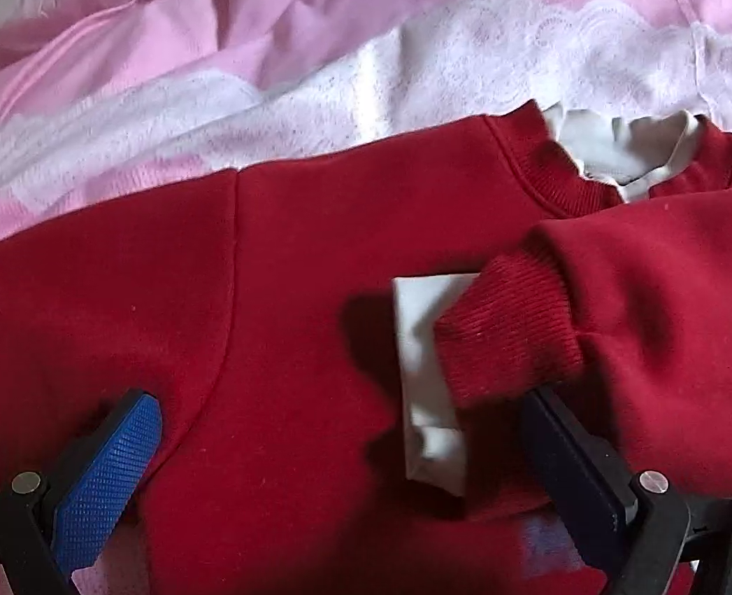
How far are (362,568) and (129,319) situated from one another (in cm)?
11.0

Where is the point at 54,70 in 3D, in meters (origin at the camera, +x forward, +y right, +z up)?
(0.280, -0.288, 0.208)

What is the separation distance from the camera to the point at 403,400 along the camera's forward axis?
117 millimetres

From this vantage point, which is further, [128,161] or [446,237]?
[128,161]

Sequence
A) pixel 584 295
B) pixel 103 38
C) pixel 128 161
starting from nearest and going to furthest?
1. pixel 584 295
2. pixel 128 161
3. pixel 103 38

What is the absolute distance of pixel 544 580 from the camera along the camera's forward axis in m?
0.092

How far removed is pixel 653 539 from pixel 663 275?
9.6 cm

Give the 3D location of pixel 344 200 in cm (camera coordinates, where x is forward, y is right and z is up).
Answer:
(16.7, -0.8, 3.8)

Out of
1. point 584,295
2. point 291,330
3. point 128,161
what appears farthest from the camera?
point 128,161

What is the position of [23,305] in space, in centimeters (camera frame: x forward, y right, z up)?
(13.7, -14.1, -0.6)

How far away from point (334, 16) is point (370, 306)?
0.846 ft

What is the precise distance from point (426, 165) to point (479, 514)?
5.30 inches

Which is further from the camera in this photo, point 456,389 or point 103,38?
point 103,38

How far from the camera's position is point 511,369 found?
0.110 metres

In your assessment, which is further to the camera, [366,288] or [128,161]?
[128,161]

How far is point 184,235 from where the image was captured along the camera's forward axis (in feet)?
0.522

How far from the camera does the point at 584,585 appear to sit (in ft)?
0.290

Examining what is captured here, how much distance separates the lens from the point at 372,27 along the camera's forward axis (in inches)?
10.05

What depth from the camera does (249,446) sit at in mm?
113

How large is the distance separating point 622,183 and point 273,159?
175mm

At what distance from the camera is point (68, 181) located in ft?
0.670

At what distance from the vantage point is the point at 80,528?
0.064 meters

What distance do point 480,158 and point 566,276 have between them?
0.267ft
